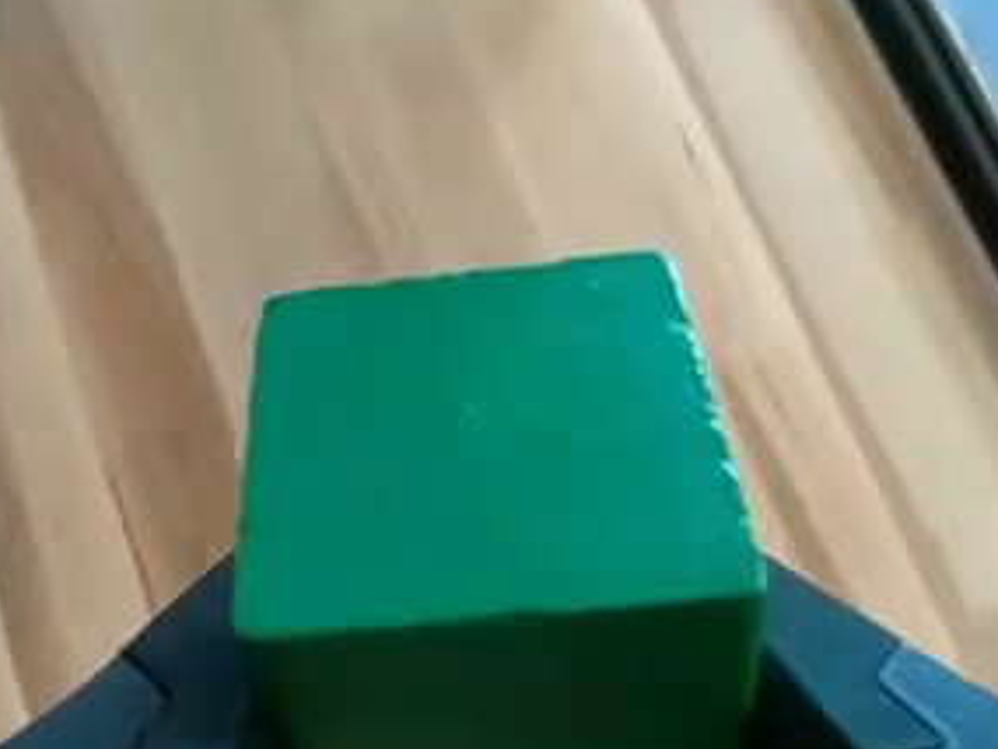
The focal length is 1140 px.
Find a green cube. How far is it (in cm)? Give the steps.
Position in the image: (499, 554)
Edges: (240, 569), (750, 541)
Span in pixels = √((750 − 240)² + (569 − 541)²) = 511 px
Physical span ≈ 3.0 cm
Distance = focal length × physical span ÷ span in pixels = 1140 × 3.0 ÷ 511 = 6.7 cm
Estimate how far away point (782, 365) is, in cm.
43.8
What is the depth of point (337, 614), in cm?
6.5
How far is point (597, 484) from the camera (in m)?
0.07
